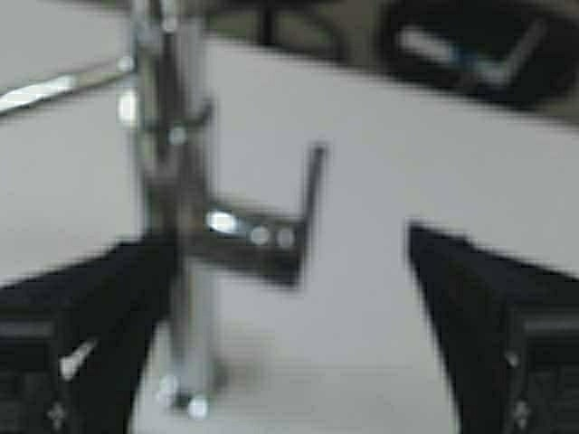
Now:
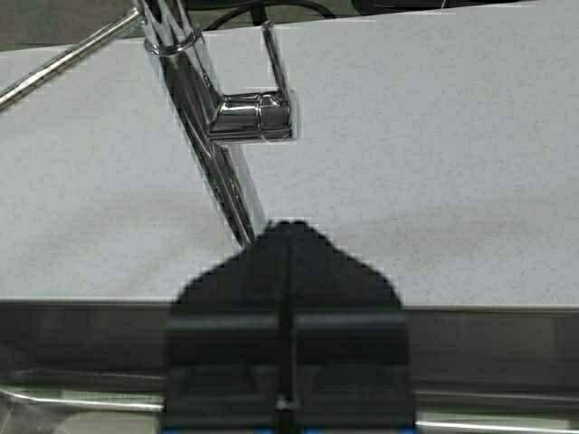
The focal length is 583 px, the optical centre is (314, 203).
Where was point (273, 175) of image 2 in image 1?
hidden
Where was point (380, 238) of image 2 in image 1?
[348, 393]
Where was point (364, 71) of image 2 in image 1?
[379, 158]
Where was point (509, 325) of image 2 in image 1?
out of view
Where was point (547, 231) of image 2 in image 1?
out of view
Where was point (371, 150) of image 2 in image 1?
[364, 265]
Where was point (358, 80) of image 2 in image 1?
[370, 168]
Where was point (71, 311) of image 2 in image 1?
out of view
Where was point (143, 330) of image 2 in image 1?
out of view
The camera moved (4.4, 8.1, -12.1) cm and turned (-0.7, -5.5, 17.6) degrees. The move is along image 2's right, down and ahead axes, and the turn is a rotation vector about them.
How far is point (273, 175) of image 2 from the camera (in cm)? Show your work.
Match in image 1: hidden, so can't triangulate
Depth ≈ 62.0 cm
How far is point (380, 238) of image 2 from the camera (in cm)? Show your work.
Match in image 1: (348, 393)
Lens distortion: small
With the camera's turn undone = (348, 393) rotated by (0.7, 5.5, -17.6) degrees = (459, 360)
Shift in y = 360 - 238 = 122 px
Pixels from centre = 360 - 203 = 157 px
Depth = (focal length × move down - pixels from centre × move ahead) / shift = (583 × 8.1 - 157 × (-12.1)) / 122 = (4722.3 - (-1899.7)) / 122 = 6622 / 122 = 54.3 cm
